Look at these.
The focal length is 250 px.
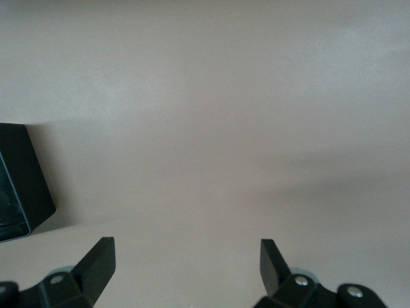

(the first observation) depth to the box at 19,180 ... 50.2 centimeters.
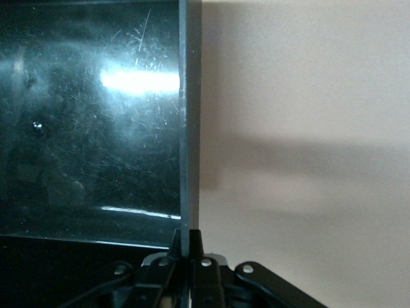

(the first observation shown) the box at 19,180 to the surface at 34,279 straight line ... 29.9 centimeters.
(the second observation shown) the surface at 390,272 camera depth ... 24.6 centimeters.
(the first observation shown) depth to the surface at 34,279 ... 62.7 centimeters.
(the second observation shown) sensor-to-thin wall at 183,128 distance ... 12.0 centimeters.
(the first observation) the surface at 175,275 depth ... 62.1 centimeters.
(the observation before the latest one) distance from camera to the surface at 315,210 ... 58.8 centimeters.
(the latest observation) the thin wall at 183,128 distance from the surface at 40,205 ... 20.8 centimeters.
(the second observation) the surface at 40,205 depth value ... 24.4 centimeters.
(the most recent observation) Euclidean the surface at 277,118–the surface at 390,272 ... 19.3 centimeters.
